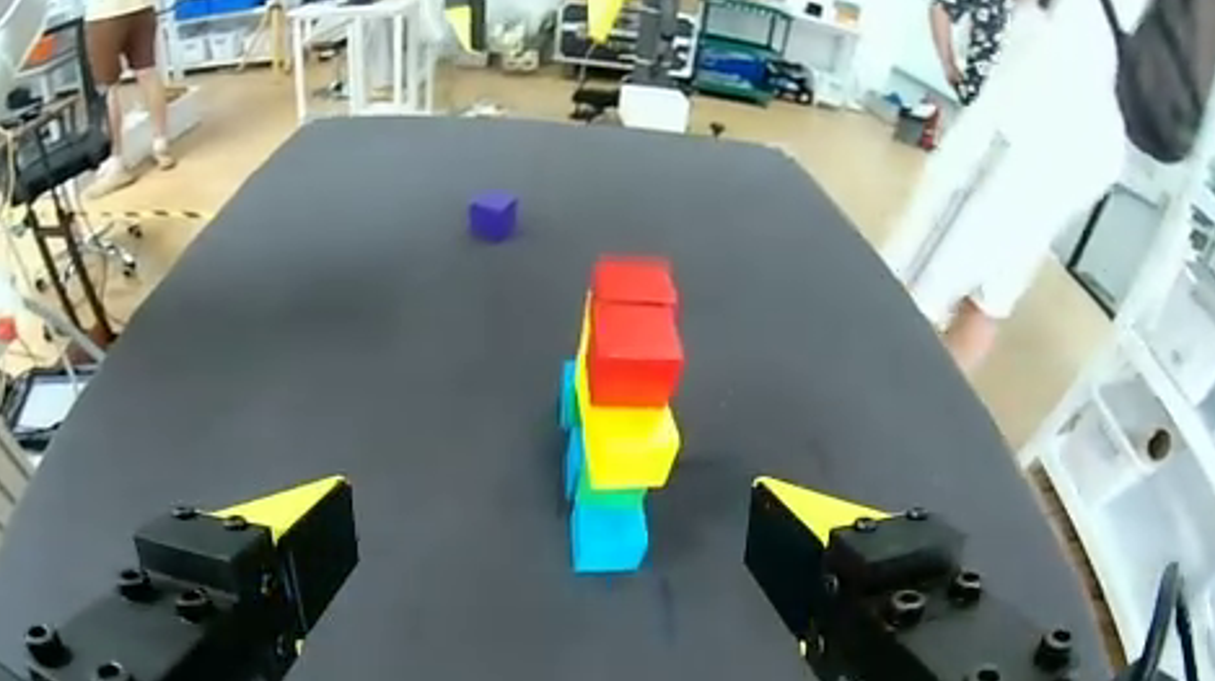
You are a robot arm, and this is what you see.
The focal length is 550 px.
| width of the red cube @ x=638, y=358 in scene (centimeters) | 3.4 |
